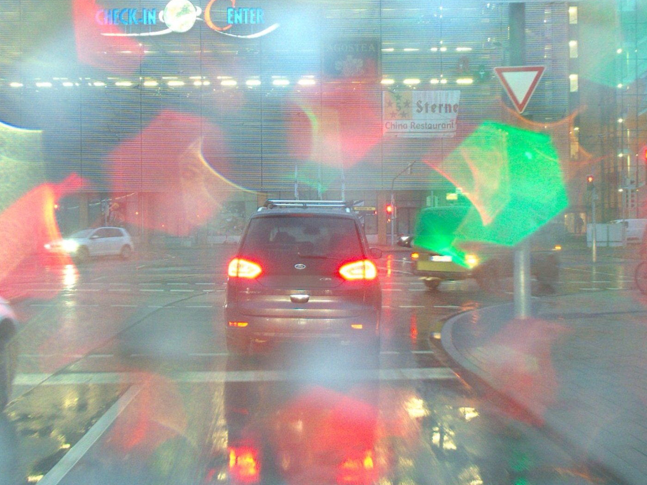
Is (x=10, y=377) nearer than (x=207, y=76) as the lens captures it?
Yes

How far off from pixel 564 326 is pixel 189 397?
246 inches

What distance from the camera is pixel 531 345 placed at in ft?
31.1

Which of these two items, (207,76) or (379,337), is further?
(207,76)

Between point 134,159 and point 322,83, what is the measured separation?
1791 centimetres

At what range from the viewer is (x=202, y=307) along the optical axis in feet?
26.1

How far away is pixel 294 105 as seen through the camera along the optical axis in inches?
2621

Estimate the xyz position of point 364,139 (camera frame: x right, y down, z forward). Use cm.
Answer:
(368, -875, 6670)

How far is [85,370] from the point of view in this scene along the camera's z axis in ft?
26.0

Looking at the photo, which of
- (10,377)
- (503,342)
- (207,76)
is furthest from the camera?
(207,76)

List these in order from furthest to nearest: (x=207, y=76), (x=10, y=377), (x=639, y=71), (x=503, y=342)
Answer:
(x=207, y=76), (x=639, y=71), (x=503, y=342), (x=10, y=377)

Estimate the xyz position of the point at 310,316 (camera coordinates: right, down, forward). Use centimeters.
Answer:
(-15, 74, 795)

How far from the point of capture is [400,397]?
25.1 feet

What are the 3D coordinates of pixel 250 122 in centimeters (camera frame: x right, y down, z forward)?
(-653, -1025, 6650)

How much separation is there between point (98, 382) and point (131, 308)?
20.9 feet

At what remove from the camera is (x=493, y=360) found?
869 cm

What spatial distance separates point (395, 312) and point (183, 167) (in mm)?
60380

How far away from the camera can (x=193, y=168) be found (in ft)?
218

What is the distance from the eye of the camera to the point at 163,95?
218 feet

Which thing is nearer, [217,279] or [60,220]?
[217,279]

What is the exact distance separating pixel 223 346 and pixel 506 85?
270 inches

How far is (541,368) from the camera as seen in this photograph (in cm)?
806

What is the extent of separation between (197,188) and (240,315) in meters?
59.7
